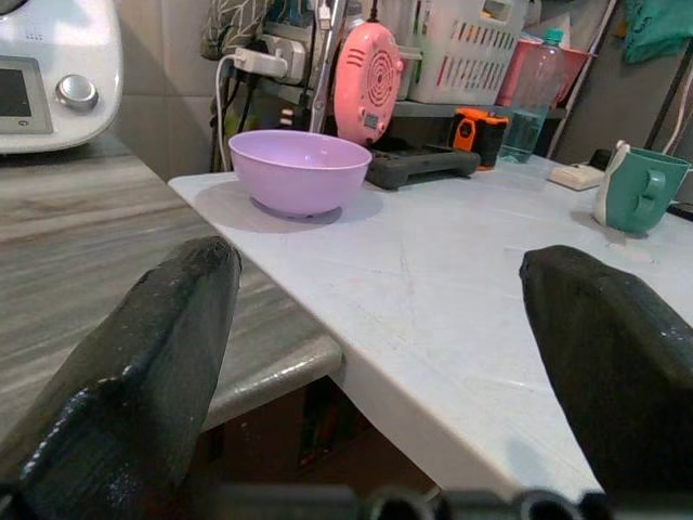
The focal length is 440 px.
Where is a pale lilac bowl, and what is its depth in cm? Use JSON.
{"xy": [301, 173], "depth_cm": 39.4}
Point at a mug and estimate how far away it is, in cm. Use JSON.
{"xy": [641, 183], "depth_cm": 51.7}
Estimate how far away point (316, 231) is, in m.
0.43
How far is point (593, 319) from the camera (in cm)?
7.3
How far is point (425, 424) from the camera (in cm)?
24.0
